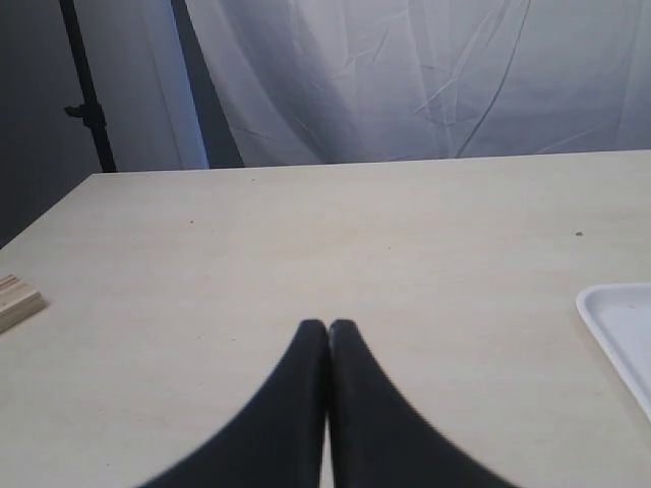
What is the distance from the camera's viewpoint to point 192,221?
1.892ft

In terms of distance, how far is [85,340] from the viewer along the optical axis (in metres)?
0.410

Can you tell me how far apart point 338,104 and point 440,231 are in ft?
1.032

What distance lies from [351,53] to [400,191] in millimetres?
233

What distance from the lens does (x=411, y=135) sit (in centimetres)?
75.4

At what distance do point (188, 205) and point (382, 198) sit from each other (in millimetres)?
237

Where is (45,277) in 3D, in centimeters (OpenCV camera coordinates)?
(-27.6, 5.6, 50.0)

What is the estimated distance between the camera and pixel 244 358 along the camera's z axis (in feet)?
1.233

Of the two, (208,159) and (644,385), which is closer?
(644,385)

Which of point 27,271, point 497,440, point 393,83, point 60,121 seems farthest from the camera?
point 60,121

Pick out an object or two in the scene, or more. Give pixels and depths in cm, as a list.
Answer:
- tray (624, 330): 36.9 cm
- small wooden block (16, 300): 43.5 cm

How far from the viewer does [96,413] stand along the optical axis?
1.126 ft

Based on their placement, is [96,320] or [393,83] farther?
[393,83]

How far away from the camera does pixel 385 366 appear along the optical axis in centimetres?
35.8

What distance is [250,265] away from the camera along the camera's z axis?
485mm

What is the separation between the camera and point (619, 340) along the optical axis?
14.22 inches

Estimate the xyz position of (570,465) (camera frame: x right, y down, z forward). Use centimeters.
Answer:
(13.8, 13.7, 28.3)

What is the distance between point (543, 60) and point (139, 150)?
2.170ft
